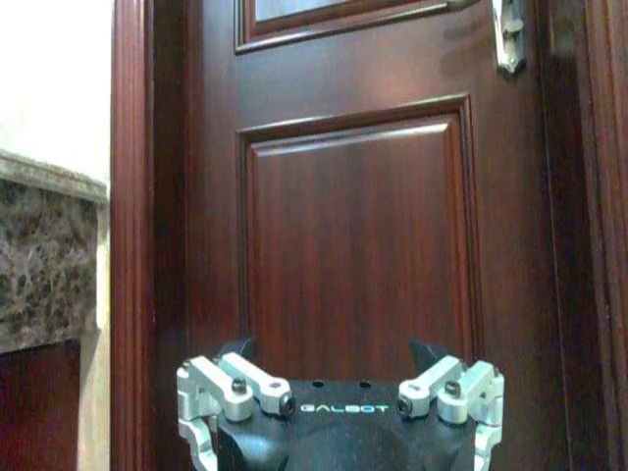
At what distance from the camera does the surface at (603,276) appear? No need to be exact.
roughly 17 inches
When you look at this picture and think about how far things are from the camera, which would you say is nearer, the surface at (606,142) or the surface at (127,299)?
the surface at (606,142)
Can you tell how far the surface at (173,239) is from the camera? No need to be exact.
roughly 25 inches
Which is at a greater distance from the camera, the surface at (211,308) or the surface at (529,364)?
the surface at (211,308)
does the camera sit more than 10 inches from the surface at (515,149)
Reply YES or NO.
YES
How far off is the surface at (529,364) from the surface at (603,276)? No need to be exact.
roughly 6 inches
